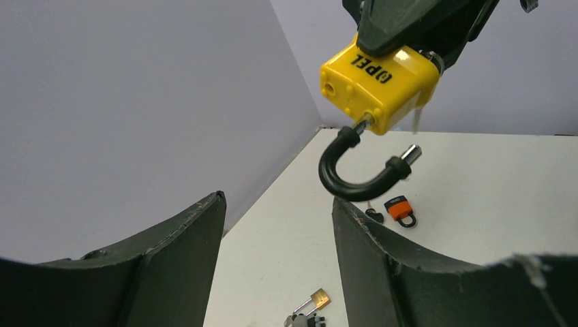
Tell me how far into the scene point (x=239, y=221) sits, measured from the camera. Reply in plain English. The distance between the lens and point (x=239, y=221) is 82.5 cm.
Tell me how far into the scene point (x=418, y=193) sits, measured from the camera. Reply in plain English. The distance between the lens and point (x=418, y=193) is 62.6 cm.
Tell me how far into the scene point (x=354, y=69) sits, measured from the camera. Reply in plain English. The distance between the lens and point (x=354, y=69) is 13.7 cm.
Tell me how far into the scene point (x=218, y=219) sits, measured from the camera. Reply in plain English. The distance between the lens and point (x=218, y=219) is 13.9 cm.
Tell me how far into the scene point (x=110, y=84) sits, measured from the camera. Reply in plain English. The distance between the lens and point (x=110, y=84) is 60.6 cm.
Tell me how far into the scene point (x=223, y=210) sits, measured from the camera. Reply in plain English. The distance between the lens and point (x=223, y=210) is 14.9 cm.
